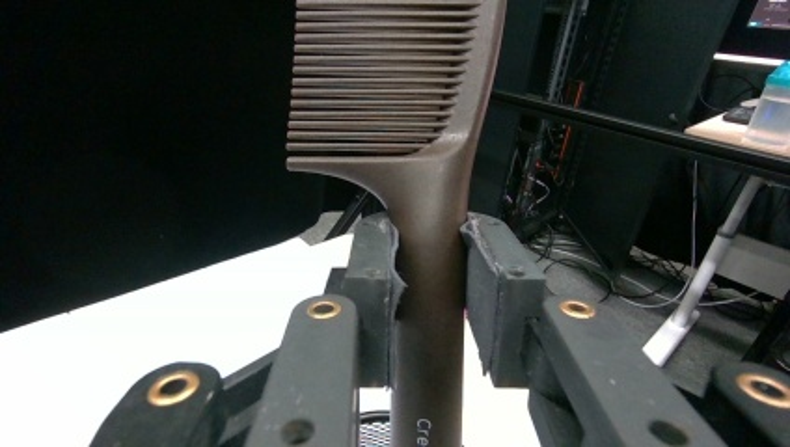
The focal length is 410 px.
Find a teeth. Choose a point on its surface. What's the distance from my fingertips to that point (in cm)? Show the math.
Where the fingertips would meet: at (426, 246), depth ≈ 11.2 cm
Teeth: at (379, 58), depth ≈ 9.3 cm
Forward = object depth - fingertip depth = 9.3 - 11.2 = -1.9 cm
Right of the fingertips ≈ -1.2 cm
Down from the fingertips ≈ -4.4 cm
Total distance = √(forward² + right² + down²) = √((-1.9)² + (-1.2)² + (-4.4)²) = 4.9 cm
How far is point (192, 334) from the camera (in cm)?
36.3
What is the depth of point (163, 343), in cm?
35.2
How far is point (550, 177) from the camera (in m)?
1.816
